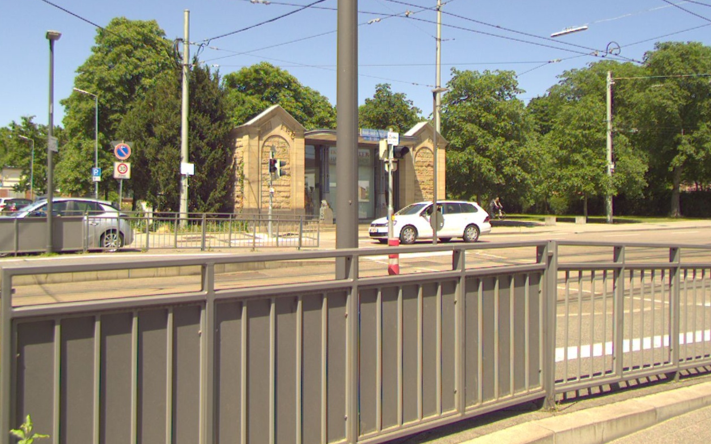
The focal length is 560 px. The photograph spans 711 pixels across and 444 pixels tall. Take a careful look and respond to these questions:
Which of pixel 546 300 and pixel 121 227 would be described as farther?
pixel 121 227

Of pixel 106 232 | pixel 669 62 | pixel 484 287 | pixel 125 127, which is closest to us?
pixel 484 287

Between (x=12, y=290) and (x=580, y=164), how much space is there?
128 feet

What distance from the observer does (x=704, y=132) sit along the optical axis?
154 feet

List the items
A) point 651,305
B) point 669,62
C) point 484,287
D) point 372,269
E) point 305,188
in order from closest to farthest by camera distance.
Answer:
point 651,305 → point 484,287 → point 372,269 → point 305,188 → point 669,62

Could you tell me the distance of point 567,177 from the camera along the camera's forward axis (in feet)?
133

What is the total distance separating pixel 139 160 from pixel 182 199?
3457 mm

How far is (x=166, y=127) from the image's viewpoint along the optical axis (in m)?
22.4

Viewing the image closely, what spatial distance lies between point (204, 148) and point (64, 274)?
556 inches

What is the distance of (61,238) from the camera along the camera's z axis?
11.7m

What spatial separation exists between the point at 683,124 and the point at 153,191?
44.0 m

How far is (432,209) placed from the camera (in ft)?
57.1

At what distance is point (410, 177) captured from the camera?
2951cm

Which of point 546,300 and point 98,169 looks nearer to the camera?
point 546,300

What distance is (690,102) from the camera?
47947 millimetres

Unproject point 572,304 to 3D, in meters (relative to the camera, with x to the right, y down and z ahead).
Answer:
(2.95, 1.08, 8.23)

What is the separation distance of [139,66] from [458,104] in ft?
67.3

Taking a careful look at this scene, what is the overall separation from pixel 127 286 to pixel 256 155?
49.7 feet

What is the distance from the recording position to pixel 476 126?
34.4m

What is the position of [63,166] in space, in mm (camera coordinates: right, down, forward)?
(-19831, -3607, 35692)

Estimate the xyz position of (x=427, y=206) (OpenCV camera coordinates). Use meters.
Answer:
(2.44, -0.53, 19.91)

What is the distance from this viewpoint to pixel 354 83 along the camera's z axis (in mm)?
2650

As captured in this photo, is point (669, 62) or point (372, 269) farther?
point (669, 62)
